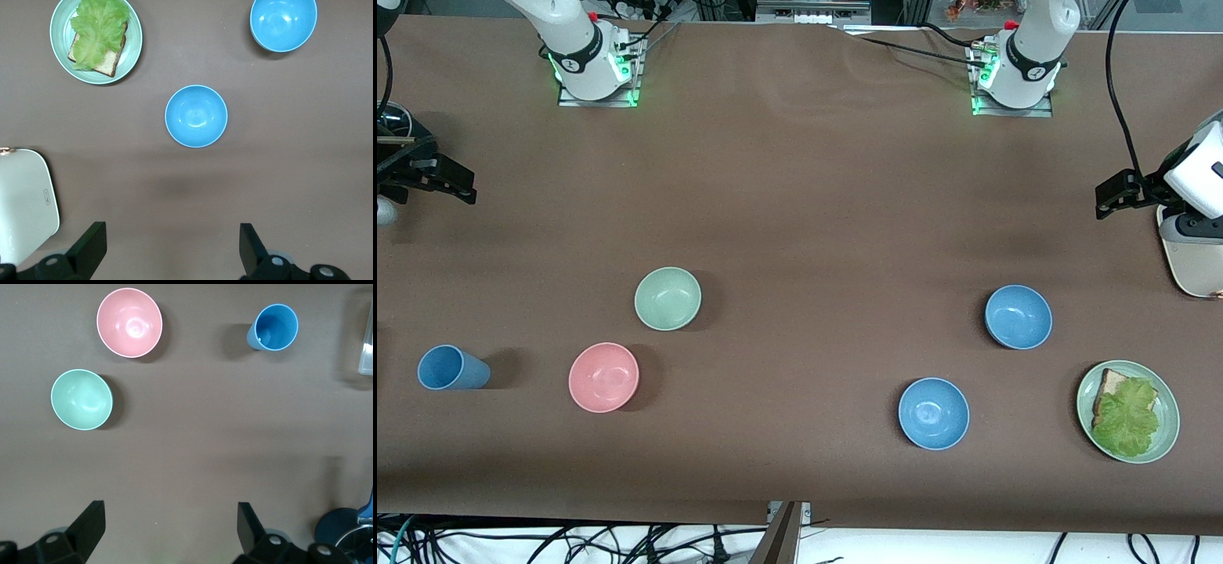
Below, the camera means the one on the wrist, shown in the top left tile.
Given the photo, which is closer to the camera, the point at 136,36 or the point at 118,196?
the point at 136,36

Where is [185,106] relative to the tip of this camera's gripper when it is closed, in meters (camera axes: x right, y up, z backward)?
(0.004, 0.145, -0.353)

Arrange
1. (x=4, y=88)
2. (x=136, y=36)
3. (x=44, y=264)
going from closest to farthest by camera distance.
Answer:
(x=44, y=264) < (x=136, y=36) < (x=4, y=88)

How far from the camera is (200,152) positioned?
1.808 ft

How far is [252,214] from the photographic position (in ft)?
1.89

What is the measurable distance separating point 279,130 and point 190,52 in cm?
27.7

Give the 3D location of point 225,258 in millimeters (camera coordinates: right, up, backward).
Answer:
(100, -310, -600)

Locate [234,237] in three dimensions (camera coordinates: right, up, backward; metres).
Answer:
(0.121, -0.247, -0.588)

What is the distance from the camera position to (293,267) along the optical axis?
0.10 m

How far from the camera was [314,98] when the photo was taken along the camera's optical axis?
52.5 centimetres

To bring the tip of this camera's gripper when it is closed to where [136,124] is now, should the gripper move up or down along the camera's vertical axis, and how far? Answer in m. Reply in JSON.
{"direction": "up", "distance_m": 0.105}

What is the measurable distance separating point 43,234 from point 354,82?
0.80m

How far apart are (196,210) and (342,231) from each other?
385mm

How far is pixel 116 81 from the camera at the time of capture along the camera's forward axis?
0.53 metres

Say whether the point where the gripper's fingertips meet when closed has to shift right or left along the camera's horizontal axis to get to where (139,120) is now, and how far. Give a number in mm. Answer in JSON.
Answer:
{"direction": "left", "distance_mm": 106}

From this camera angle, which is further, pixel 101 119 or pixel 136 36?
pixel 101 119

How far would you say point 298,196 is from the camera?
1.860 ft

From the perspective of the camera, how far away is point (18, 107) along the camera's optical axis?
53.8 cm

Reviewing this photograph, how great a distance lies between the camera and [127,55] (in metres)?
0.51

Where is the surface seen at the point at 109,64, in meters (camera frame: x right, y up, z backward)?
(-0.174, 0.173, -0.499)

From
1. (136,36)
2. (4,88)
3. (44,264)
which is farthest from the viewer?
(4,88)

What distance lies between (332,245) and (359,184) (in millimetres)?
176

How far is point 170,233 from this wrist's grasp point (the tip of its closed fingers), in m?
0.46

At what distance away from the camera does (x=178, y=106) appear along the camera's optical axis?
511mm

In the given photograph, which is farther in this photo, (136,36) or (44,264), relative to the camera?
(136,36)

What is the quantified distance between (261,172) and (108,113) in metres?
0.40

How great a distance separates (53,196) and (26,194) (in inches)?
3.81
